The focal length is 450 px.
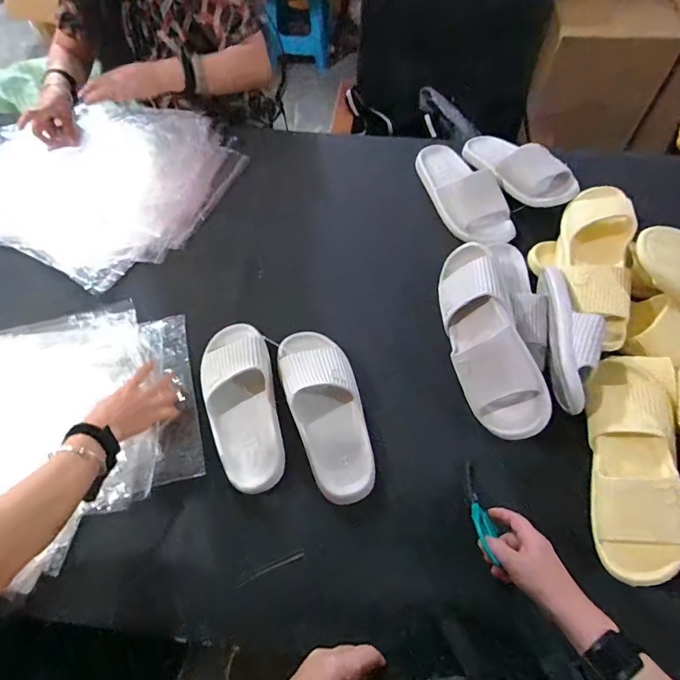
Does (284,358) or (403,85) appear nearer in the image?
(284,358)

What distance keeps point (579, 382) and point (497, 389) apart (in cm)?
10.6

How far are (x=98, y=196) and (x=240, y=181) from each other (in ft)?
0.97

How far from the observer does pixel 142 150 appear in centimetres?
101.4

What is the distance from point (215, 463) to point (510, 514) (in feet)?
1.35

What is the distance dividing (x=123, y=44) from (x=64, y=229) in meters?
0.53

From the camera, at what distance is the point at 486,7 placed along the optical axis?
120.1cm

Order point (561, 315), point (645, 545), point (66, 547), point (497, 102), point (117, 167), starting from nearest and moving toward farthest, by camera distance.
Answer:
point (645, 545)
point (66, 547)
point (561, 315)
point (117, 167)
point (497, 102)

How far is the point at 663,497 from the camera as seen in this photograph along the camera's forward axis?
532 mm

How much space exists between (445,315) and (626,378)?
0.28 meters

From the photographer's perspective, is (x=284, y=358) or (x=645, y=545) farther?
(x=284, y=358)

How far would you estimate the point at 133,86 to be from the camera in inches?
36.26

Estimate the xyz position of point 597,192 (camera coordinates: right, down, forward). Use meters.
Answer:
(0.475, -0.272, 0.828)

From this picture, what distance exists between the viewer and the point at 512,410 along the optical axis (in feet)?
2.10

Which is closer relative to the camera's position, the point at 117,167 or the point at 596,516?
the point at 596,516

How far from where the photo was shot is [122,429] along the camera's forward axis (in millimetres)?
606

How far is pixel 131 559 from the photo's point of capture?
24.59 inches

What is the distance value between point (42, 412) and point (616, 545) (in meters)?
0.81

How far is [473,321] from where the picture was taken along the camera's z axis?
707 millimetres

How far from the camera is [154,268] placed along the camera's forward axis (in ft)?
2.87

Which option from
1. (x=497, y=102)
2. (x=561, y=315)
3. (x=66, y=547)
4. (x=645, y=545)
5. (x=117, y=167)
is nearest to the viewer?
(x=645, y=545)

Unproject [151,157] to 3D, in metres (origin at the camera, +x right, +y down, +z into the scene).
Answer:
(-0.419, -0.405, 0.999)

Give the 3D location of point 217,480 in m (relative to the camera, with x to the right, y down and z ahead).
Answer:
(-0.179, 0.205, 0.654)
